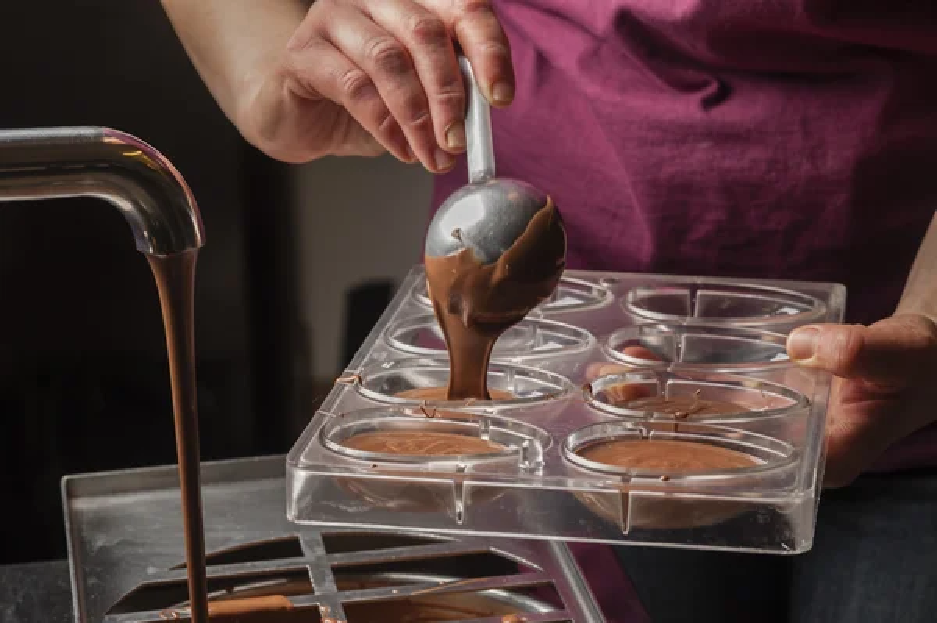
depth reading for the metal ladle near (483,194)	771 mm
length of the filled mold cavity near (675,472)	70 mm
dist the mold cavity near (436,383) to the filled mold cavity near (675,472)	139 mm
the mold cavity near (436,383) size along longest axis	79 mm
